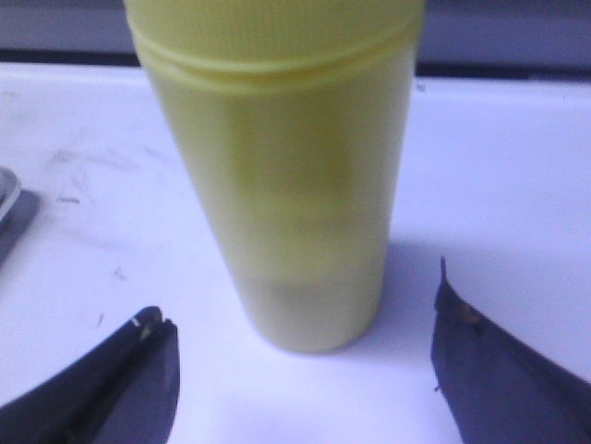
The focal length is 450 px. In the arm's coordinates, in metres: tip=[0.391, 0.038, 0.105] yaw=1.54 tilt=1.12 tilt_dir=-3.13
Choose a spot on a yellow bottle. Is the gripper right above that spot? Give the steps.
Yellow bottle: pixel (283, 94)
Going straight down, the gripper lands at: (322, 439)
Gap right in the picture ≈ 0.001 m
Gap up in the picture ≈ 0.021 m
Picture right, in the arm's axes = (cos(yaw), sin(yaw)) = (cos(1.54), sin(1.54)) = (0.031, 1.000)
Picture up, in the arm's axes = (-sin(yaw), cos(yaw)) = (-1.000, 0.031)
Move = gap right · picture right + gap up · picture up = 0.001 · (0.031, 1.000) + 0.021 · (-1.000, 0.031) = (-0.021, 0.002) m
Target = tip + move = (0.391, 0.038) + (-0.021, 0.002) = (0.370, 0.040) m
Distance to move = √((-0.021)² + 0.002²) = 0.021 m
Lined up (within 0.02 m)? 0.021 ≥ 0.02, so no
